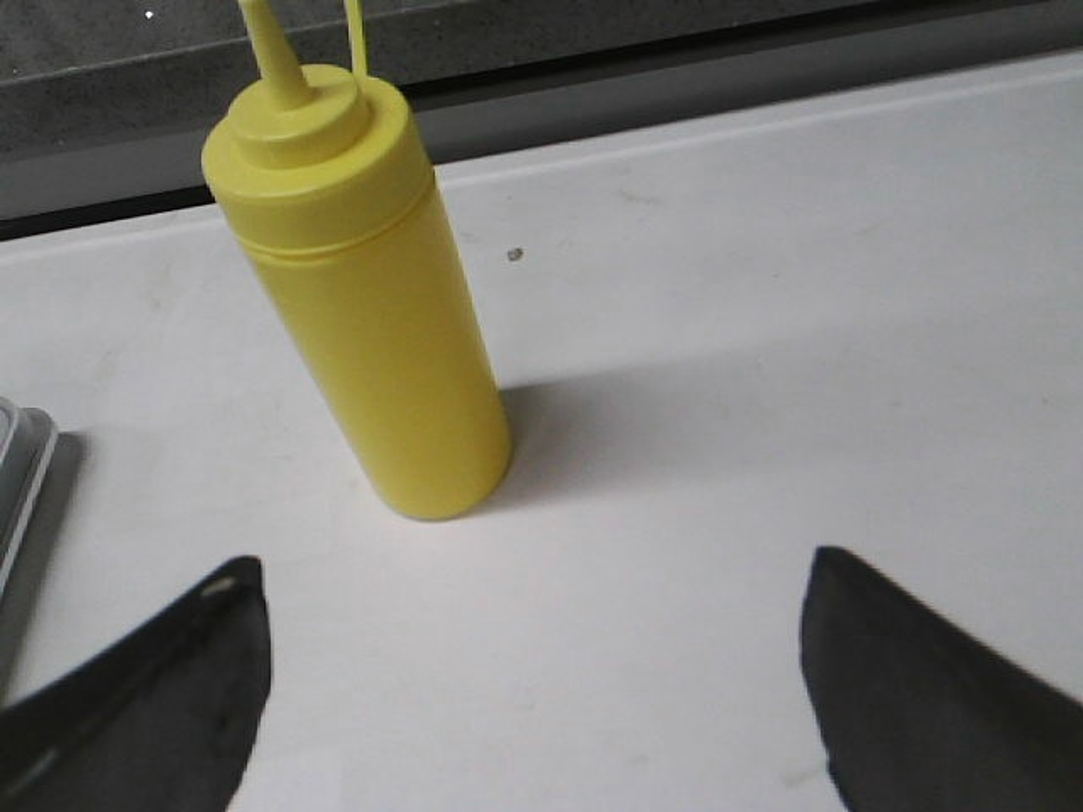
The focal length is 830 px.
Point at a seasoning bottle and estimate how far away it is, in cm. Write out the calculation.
Position in the image: (364, 296)
Endpoints: (269, 295), (447, 213)
Span in pixels = sqrt((447 - 269)**2 + (295 - 213)**2) = 196 px
Physical span ~ 5.7 cm
Distance = focal length * physical span / span in pixels = 830 * 5.7 / 196 = 24.1 cm
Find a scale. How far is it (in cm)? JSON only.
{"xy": [19, 476], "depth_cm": 36.0}
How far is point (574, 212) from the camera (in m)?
0.449
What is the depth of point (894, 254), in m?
0.390
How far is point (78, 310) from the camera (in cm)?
46.5
